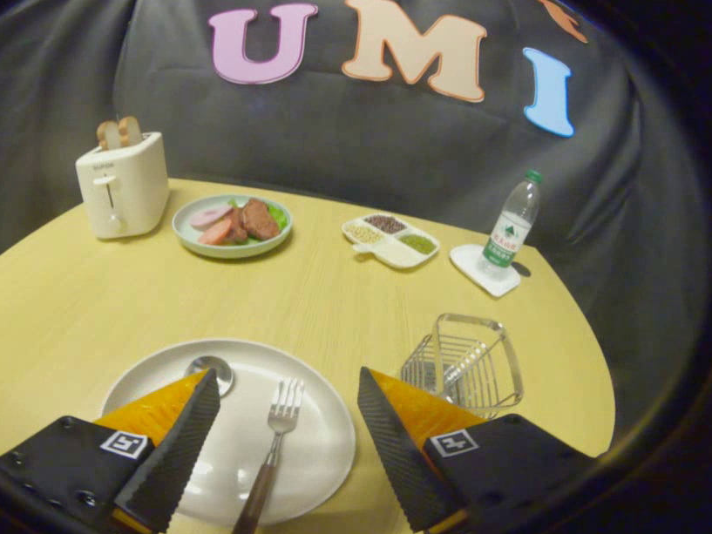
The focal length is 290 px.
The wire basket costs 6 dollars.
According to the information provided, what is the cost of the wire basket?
The wire basket costs 6 dollars.
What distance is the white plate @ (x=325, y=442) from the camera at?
The white plate @ (x=325, y=442) sits about 19.7 centimeters away.
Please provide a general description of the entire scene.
A rounded, light wooden table stands before a dark fabric backdrop decorated with colourful letters. On it are a white toaster holding bread, a plate of food, a divided dish, a bottle with a green cap, a wire basket, and a large plate with cutlery. The two jaws of a gripper are visible in the foreground.
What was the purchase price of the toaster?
Cannot be determined from the photo.
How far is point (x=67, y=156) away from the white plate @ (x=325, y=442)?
They're about 107.7 centimeters apart.
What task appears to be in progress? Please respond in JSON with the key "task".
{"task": "picking up or arranging cutlery on a dining table with a gripper"}
